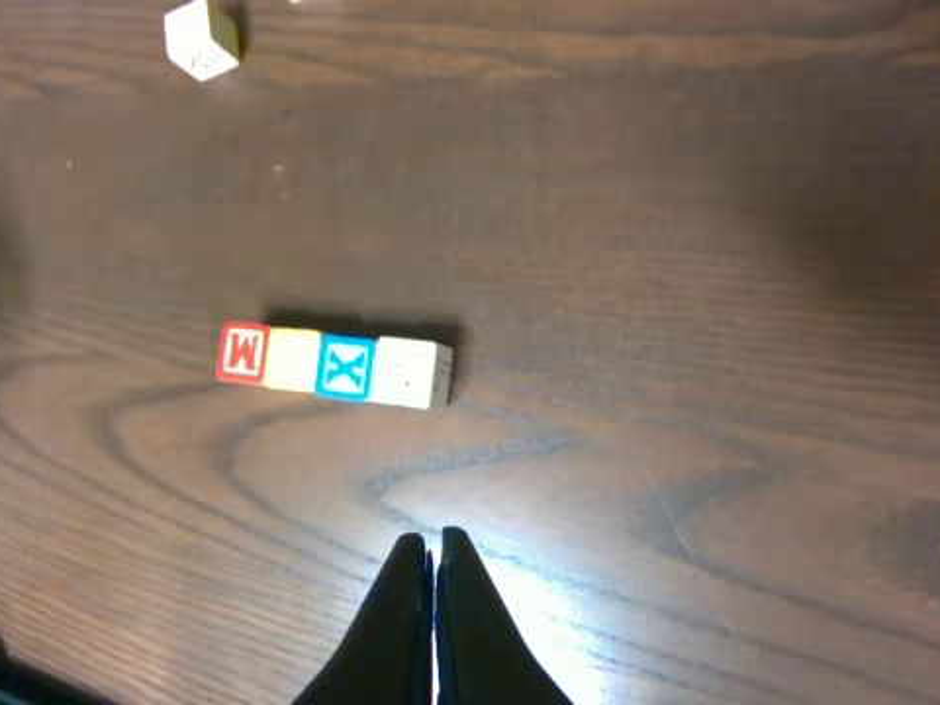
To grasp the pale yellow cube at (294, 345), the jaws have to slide left.
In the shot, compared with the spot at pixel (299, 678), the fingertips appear higher.
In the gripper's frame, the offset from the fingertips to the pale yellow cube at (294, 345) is 66mm left, 61mm down and 223mm forward.
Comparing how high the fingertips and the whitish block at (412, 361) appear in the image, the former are lower.
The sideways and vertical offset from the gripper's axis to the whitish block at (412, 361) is 5mm left and 58mm down.
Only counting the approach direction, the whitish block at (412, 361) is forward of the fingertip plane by 199mm.
